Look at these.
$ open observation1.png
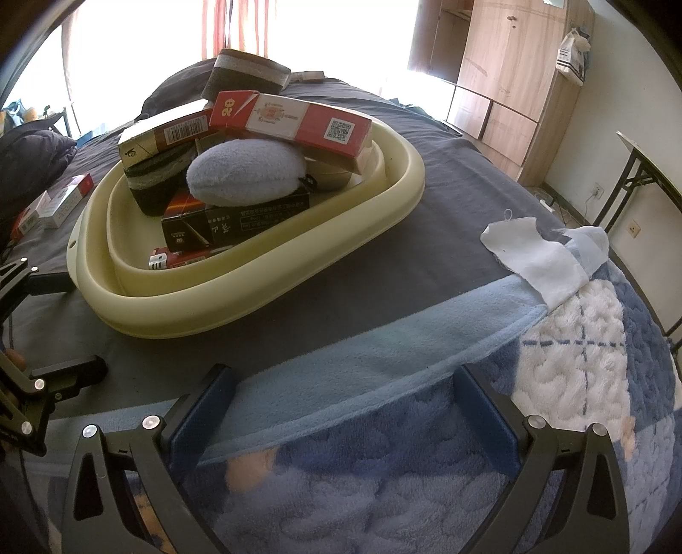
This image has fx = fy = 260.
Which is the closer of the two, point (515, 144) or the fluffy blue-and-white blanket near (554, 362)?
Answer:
the fluffy blue-and-white blanket near (554, 362)
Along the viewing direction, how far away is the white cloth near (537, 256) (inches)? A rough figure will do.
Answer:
about 6 inches
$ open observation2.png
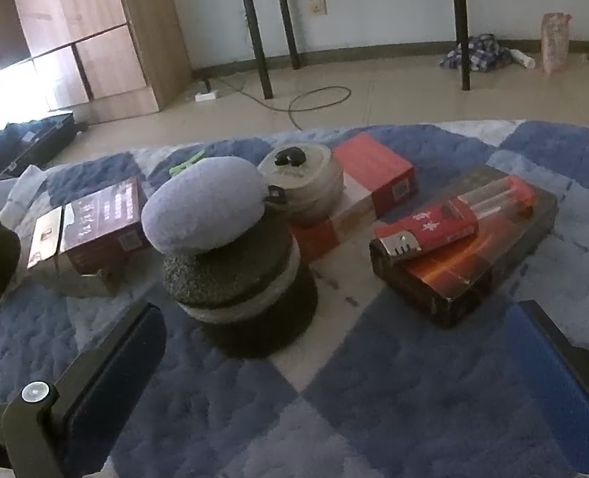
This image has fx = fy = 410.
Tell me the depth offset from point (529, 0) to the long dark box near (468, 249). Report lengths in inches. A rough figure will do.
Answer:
about -58 inches
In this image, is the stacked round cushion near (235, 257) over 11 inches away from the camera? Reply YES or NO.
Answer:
NO
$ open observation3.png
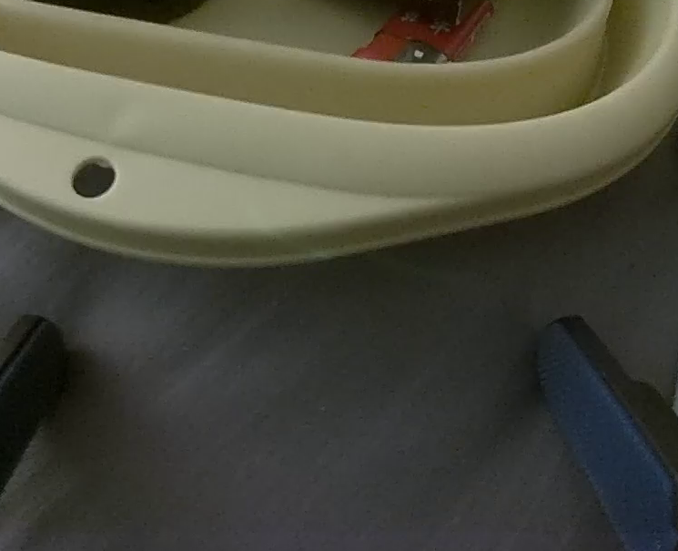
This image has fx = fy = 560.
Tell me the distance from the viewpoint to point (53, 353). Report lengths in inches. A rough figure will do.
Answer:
about 4 inches
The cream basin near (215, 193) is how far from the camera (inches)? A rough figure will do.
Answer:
about 3 inches
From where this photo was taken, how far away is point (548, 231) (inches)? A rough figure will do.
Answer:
about 5 inches
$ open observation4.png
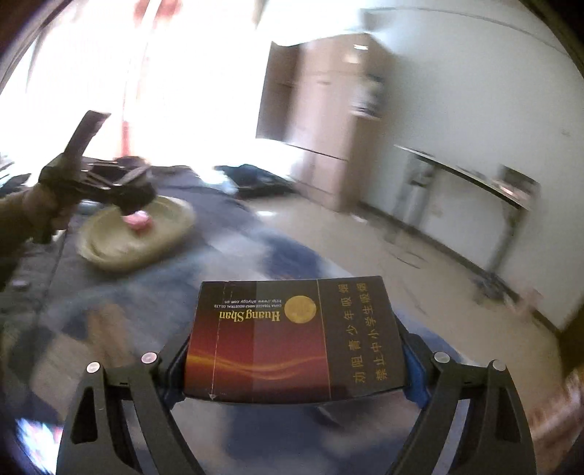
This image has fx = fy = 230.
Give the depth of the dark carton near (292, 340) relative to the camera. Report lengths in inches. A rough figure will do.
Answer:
about 3 inches
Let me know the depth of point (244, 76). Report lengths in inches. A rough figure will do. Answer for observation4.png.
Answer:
about 73 inches
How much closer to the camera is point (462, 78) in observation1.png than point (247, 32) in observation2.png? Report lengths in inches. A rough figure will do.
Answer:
32 inches
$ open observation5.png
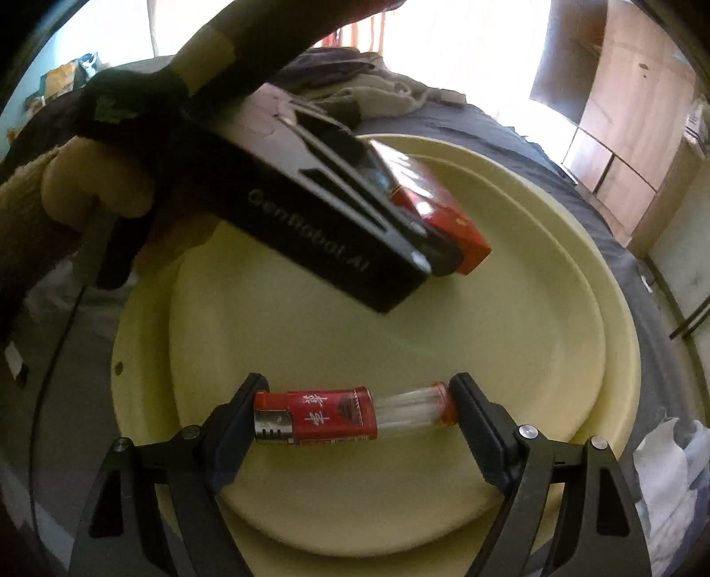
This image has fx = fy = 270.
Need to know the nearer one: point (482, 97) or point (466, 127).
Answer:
point (466, 127)
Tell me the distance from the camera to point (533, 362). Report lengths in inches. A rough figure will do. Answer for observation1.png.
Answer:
about 4 inches
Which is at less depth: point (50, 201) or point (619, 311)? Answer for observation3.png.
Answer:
point (50, 201)
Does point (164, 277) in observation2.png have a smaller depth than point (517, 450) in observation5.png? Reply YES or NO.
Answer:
NO
